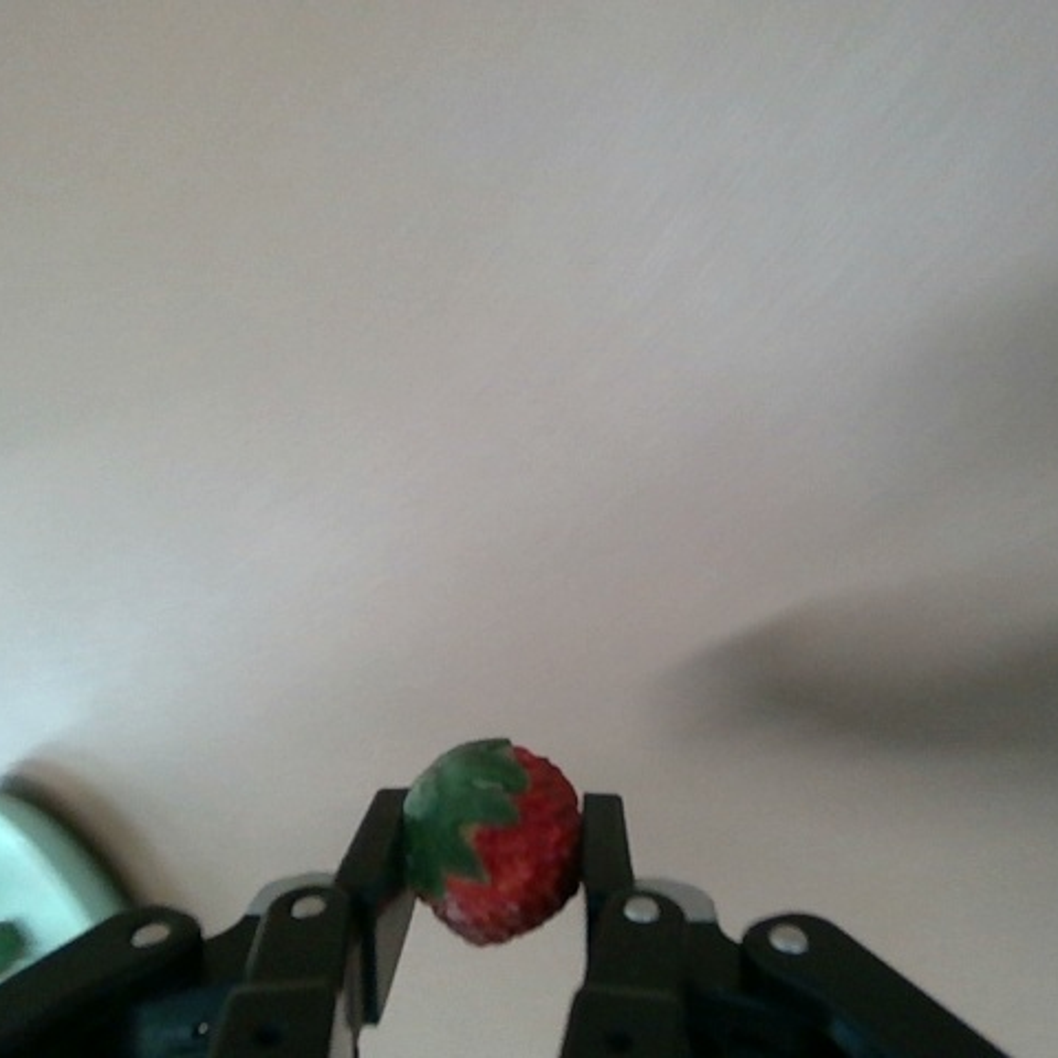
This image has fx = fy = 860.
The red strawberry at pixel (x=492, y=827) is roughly 2.8 centimetres across.
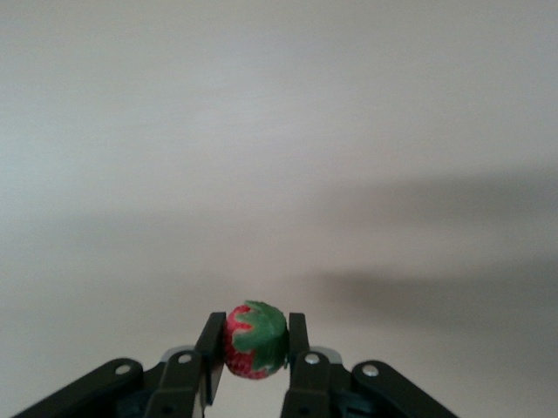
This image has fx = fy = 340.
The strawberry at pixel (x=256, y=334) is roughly 2.6 centimetres across.
